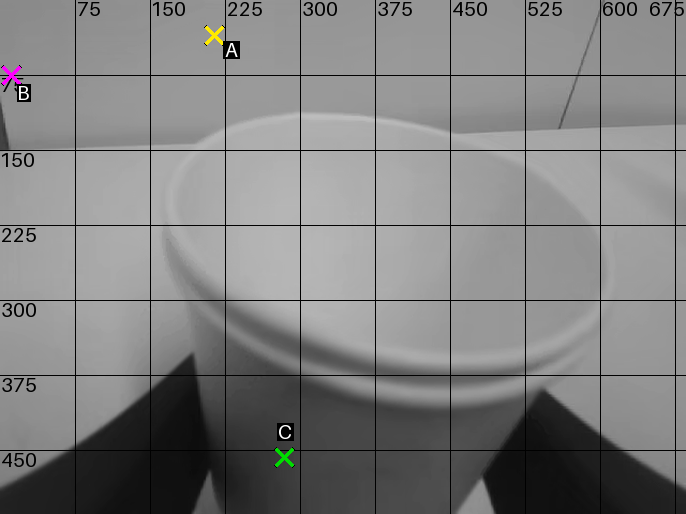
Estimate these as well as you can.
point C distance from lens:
7.5 cm
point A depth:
28.7 cm
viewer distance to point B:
25.6 cm
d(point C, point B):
26.0 cm
